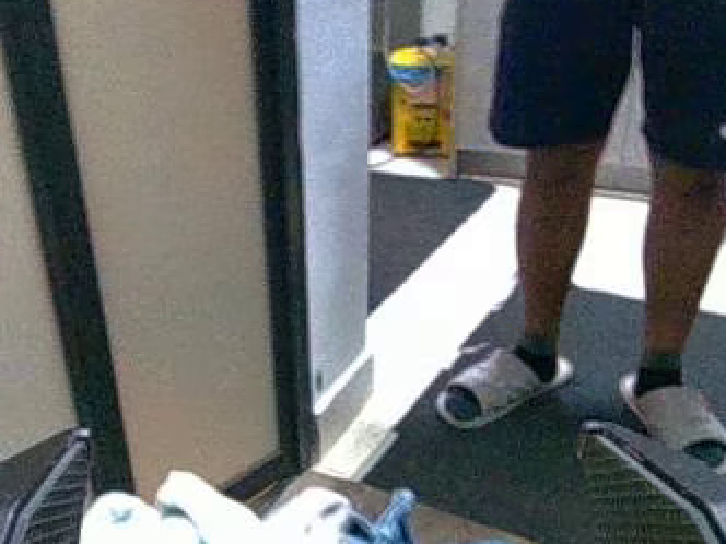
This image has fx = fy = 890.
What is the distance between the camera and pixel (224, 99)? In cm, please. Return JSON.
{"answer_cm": 97.9}
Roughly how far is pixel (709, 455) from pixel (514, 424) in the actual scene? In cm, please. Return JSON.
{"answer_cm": 26.0}
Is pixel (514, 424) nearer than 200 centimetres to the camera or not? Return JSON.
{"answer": true}
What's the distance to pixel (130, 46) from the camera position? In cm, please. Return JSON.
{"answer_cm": 84.7}
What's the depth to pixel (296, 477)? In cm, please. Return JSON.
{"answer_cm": 123.7}
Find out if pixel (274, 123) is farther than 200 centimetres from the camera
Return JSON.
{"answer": false}
